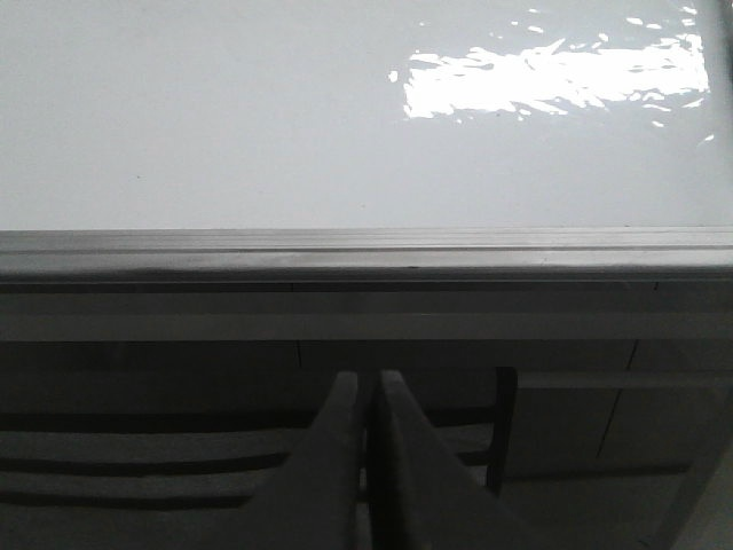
Question: Range to pixel <511, 152>?
Answer: 247 mm

Question: what is distance of pixel <335, 147> to the camera
Answer: 249 mm

Question: Quick sanity check: pixel <296, 72> more than 400 mm out from the camera? Write 1 for yes and 0 for no.
Answer: 0

Question: Camera-to-pixel <596, 135> range?
Answer: 247 mm

